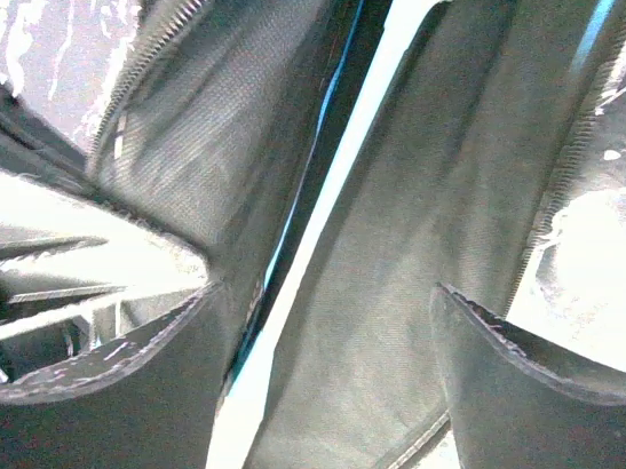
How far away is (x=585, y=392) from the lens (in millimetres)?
59

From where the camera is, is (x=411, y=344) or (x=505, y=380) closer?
(x=505, y=380)

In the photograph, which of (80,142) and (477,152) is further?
(80,142)

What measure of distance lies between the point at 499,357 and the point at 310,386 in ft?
0.876

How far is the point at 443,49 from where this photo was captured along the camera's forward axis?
25.8 cm

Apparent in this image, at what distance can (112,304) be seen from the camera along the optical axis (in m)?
0.171

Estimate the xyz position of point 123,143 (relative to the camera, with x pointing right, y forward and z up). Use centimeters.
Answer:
(-5.5, 13.1, 2.6)

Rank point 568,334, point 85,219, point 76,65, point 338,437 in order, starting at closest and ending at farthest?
point 85,219 < point 568,334 < point 338,437 < point 76,65

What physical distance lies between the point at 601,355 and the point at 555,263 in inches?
2.29

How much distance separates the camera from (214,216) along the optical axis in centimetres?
16.3

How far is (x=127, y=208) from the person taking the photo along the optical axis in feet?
0.488

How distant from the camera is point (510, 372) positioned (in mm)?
81

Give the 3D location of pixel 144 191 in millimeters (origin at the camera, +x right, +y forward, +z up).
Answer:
(-54, 145, 14)

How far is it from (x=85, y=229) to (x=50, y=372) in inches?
3.05

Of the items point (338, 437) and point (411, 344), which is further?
point (338, 437)

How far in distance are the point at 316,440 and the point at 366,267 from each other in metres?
0.146

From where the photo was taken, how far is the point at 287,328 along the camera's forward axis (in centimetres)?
33.6

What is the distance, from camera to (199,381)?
0.391 ft

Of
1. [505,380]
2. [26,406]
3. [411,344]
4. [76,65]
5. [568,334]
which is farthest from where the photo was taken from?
[76,65]

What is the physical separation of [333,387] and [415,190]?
0.155 meters

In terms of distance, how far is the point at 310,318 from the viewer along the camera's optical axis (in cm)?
32.5

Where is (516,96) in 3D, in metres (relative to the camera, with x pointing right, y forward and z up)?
(0.113, 0.242, 0.076)
